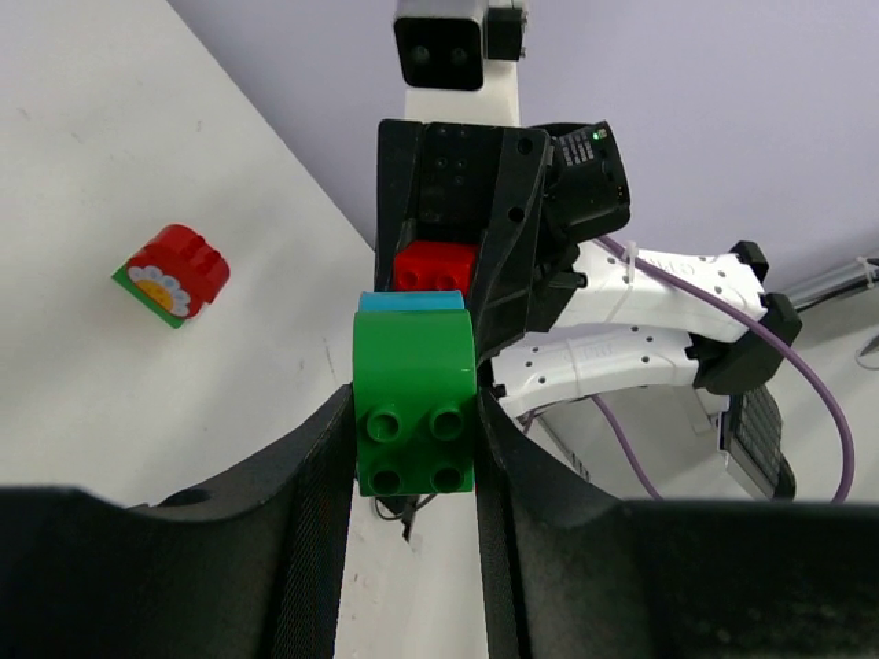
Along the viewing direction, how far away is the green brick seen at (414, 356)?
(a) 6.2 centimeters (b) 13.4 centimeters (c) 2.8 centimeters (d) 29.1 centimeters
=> b
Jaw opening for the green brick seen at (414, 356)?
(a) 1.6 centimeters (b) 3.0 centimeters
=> b
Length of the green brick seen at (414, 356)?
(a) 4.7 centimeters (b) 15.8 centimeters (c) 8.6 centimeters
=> a
